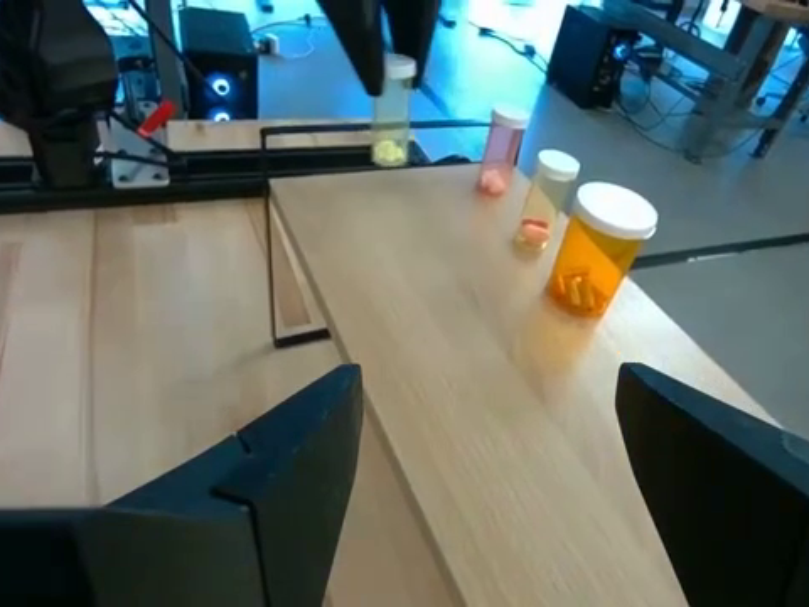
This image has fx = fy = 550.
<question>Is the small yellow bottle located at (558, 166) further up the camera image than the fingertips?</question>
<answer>Yes</answer>
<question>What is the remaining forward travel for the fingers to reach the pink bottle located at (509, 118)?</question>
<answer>11.4 in</answer>
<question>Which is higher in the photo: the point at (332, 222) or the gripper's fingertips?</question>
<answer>The point at (332, 222)</answer>
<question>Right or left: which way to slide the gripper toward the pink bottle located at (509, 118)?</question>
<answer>Right</answer>
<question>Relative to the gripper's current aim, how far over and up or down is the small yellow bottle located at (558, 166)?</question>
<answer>Right by 2.1 in and up by 0.6 in</answer>
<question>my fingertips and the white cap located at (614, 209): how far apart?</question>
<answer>8.0 in</answer>
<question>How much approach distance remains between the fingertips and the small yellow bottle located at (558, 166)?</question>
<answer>9.2 in</answer>
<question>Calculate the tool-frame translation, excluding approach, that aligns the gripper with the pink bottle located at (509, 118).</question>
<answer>Right by 1.1 in and up by 1.5 in</answer>
